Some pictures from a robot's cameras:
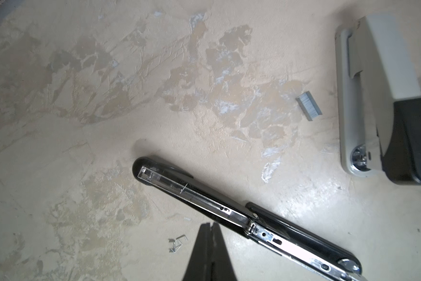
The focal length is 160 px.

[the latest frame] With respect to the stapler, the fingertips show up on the left side of the frame.
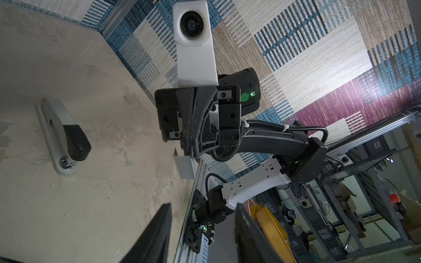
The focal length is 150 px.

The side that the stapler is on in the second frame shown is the left.
